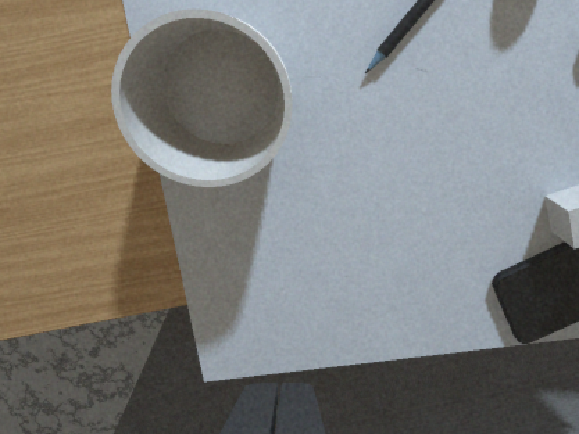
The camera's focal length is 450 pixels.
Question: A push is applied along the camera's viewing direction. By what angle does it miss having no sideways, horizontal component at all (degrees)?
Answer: 23°

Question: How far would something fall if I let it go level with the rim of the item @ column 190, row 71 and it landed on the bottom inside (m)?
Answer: 0.06 meters

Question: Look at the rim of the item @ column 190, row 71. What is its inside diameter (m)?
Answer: 0.08 meters

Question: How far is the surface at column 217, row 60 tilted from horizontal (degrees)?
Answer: 0°

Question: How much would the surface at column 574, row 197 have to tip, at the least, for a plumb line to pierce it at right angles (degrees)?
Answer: 90°

